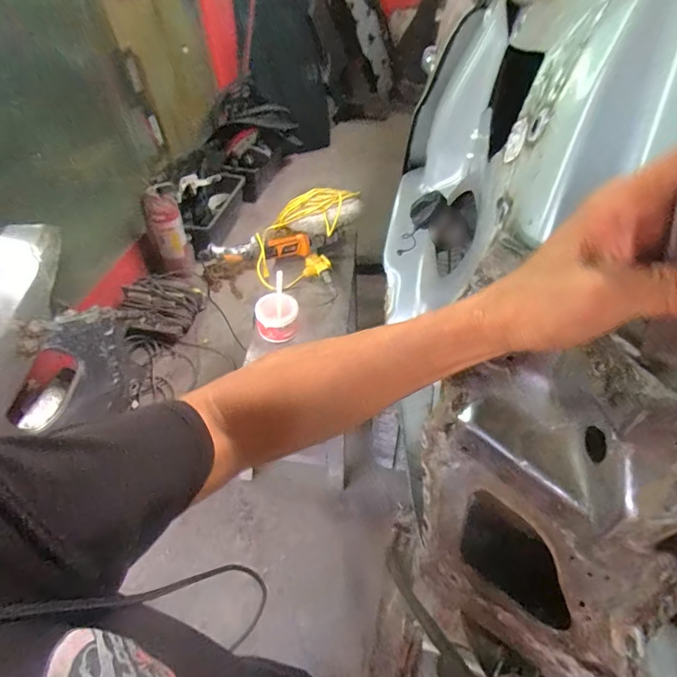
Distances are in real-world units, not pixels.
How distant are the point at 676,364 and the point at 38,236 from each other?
1.486 m

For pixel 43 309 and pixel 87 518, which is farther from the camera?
pixel 43 309

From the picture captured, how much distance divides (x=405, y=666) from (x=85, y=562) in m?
1.133

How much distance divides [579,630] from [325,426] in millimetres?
381

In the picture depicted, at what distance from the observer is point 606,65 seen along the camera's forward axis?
33.7 cm

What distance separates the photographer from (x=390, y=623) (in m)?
1.140

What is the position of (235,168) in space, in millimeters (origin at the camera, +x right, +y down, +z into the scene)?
(-587, -968, 2355)

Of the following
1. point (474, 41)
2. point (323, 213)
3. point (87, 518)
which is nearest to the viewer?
point (87, 518)

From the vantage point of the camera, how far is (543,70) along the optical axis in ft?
1.404

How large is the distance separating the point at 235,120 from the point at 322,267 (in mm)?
1797

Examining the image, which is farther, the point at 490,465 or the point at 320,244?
the point at 320,244

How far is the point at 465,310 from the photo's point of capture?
0.850 feet

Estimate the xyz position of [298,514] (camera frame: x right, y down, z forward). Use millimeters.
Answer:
(-129, 566, 1360)

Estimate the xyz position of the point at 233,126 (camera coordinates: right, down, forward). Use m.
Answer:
(-0.643, -1.302, 2.534)

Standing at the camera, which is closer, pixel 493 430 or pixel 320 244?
pixel 493 430

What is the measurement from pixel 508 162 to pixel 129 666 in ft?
1.699

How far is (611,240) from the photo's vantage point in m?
0.202

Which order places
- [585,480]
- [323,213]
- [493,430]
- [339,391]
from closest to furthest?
[339,391], [585,480], [493,430], [323,213]

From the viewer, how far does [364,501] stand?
1.371 m

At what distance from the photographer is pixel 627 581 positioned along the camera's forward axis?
392mm

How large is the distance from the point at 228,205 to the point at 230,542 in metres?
1.744

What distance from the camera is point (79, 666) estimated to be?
18.9 centimetres

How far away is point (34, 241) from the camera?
1215 millimetres
